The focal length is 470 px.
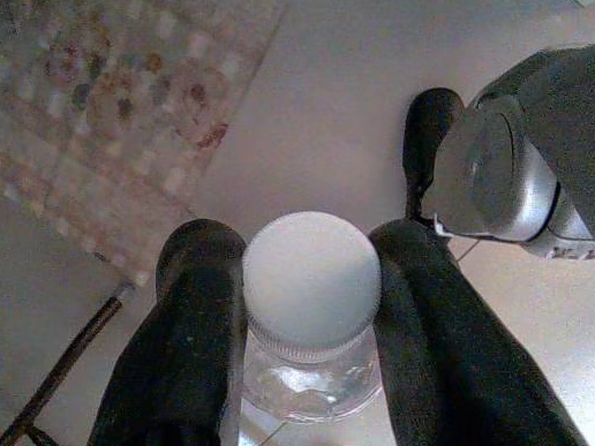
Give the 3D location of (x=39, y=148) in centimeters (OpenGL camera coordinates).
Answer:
(-39.8, 11.6, -69.1)

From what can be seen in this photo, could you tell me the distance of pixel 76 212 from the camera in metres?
0.703

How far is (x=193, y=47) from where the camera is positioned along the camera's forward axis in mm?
618

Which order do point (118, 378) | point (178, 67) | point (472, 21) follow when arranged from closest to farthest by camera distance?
point (118, 378)
point (472, 21)
point (178, 67)

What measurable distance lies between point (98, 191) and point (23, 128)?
0.155 metres

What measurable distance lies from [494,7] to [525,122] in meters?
0.394

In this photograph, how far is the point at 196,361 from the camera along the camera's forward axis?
5.9 cm

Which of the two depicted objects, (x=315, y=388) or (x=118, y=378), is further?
(x=315, y=388)

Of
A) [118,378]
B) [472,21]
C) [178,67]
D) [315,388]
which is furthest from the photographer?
[178,67]

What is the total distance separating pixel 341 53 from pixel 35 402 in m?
0.635

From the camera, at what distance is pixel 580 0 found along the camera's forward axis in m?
0.520

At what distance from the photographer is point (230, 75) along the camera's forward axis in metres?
0.617

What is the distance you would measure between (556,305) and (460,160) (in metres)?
0.388

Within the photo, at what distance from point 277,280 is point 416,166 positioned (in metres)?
0.495

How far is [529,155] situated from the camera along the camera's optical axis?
22.4cm

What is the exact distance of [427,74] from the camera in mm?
568

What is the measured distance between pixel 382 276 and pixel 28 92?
2.472 ft

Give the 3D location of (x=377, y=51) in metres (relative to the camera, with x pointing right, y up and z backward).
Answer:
(0.098, 0.212, -0.575)

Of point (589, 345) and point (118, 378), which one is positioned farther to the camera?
point (589, 345)

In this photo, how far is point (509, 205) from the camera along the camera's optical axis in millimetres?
240

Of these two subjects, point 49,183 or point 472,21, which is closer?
point 472,21

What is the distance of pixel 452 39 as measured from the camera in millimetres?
554

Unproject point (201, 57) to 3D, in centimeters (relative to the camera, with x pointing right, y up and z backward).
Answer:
(-13.1, 22.5, -61.9)
